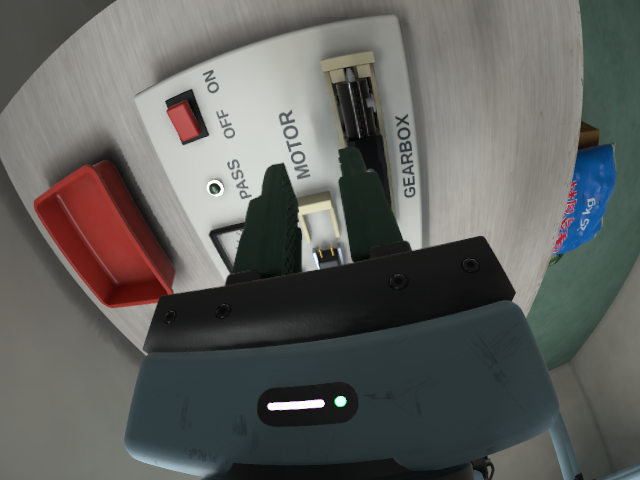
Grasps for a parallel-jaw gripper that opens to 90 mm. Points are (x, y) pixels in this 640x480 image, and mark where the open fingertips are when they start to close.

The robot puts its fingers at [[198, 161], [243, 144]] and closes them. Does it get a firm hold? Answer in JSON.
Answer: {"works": false, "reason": "misses"}

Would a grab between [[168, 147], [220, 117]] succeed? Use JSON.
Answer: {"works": true}

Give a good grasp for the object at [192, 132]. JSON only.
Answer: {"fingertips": [[165, 129], [209, 108]]}

